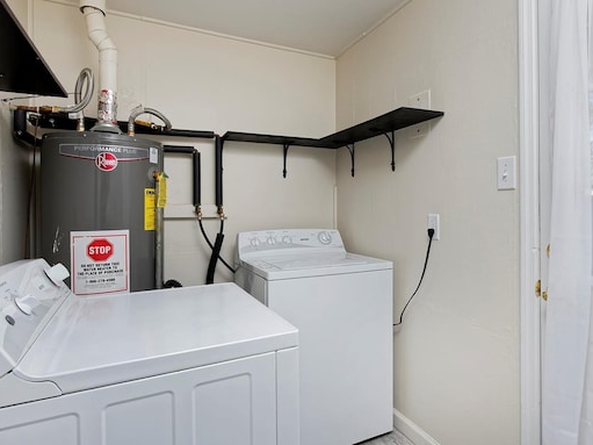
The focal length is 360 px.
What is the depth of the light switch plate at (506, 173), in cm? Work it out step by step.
Edge pixels: (507, 156), (506, 190)
Real span ≈ 13.6 cm
Span in pixels = √((507 − 506)² + (190 − 156)²) = 34 px
Distance from the camera = focal length × real span ÷ span in pixels = 360 × 13.6 ÷ 34 = 144.0 cm
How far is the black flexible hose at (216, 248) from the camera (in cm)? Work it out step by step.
Edge pixels: (223, 220), (208, 284)
Real span ≈ 40.3 cm
Span in pixels = √((223 − 208)² + (284 − 220)²) = 66 px
Distance from the camera = focal length × real span ÷ span in pixels = 360 × 40.3 ÷ 66 = 219.8 cm
